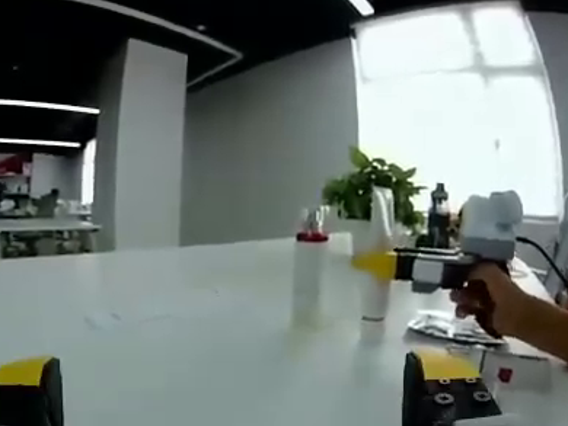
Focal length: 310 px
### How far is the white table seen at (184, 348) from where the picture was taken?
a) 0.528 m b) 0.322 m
b

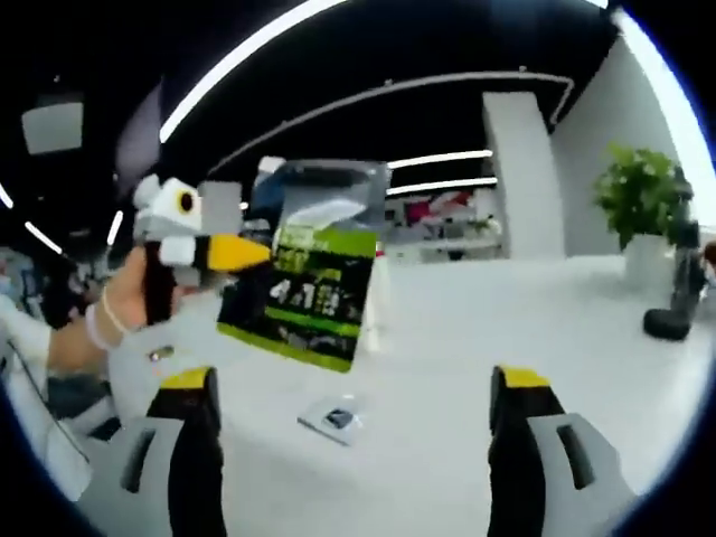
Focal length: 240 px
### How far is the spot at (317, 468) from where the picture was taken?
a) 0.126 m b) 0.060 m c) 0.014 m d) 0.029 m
a

